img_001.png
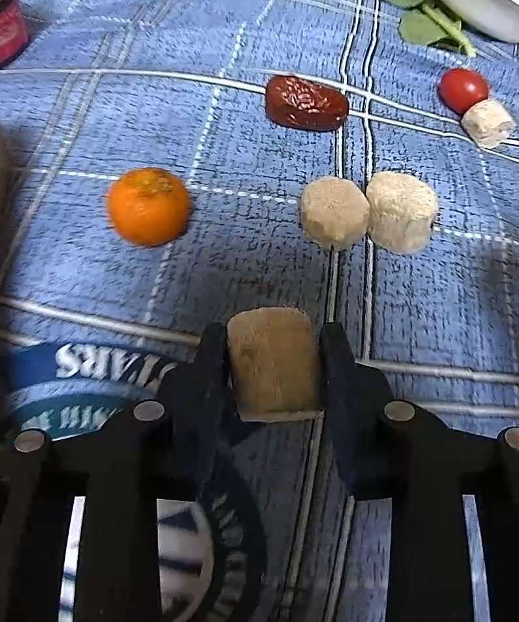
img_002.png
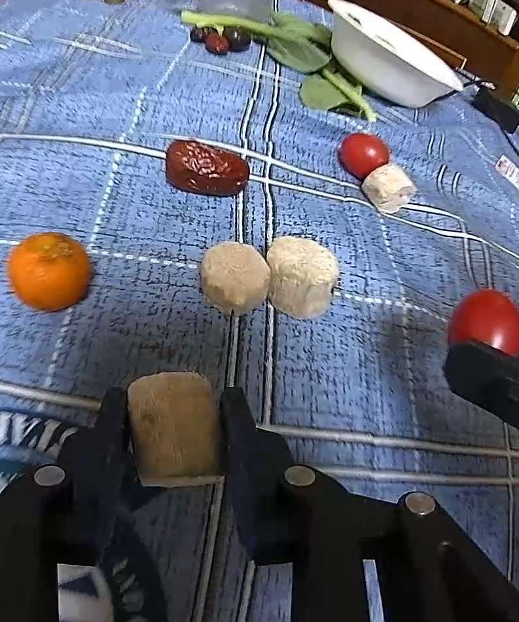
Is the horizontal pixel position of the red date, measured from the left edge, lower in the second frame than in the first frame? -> yes
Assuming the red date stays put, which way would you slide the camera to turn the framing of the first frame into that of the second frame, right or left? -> right
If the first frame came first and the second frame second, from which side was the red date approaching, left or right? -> right
